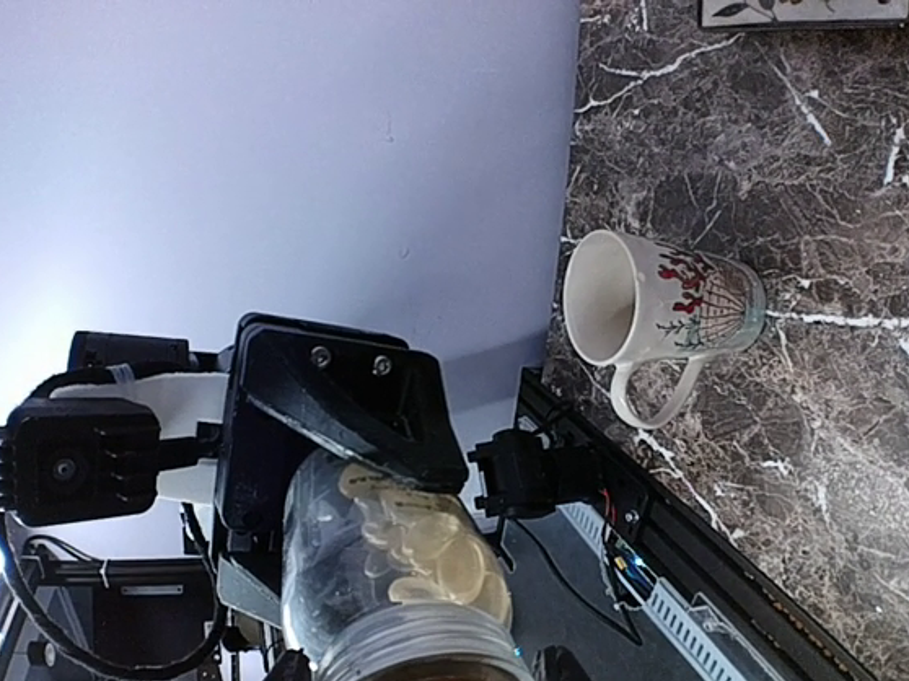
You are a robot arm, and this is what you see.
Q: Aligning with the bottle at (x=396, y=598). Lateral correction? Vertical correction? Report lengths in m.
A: 0.005 metres to the left / 0.013 metres up
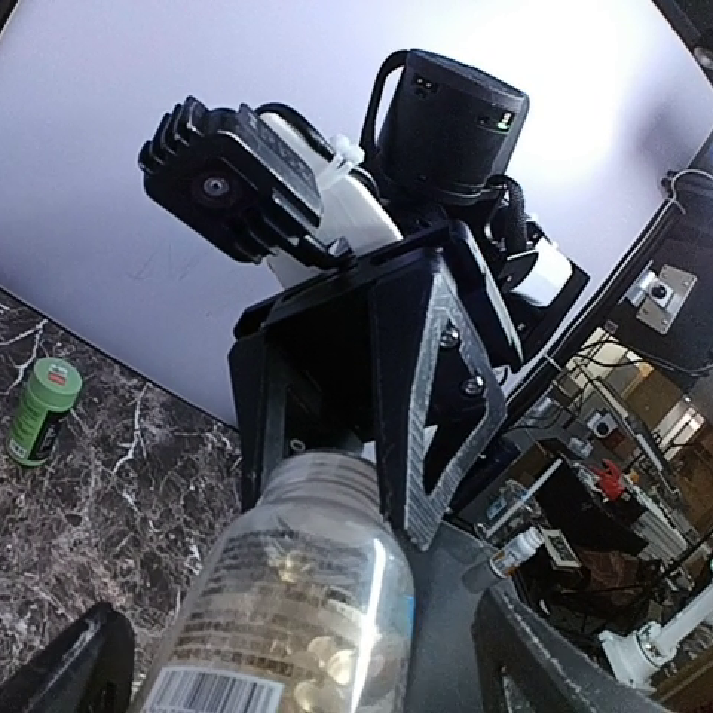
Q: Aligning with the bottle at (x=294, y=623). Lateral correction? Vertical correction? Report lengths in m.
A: 0.002 metres to the left / 0.009 metres up
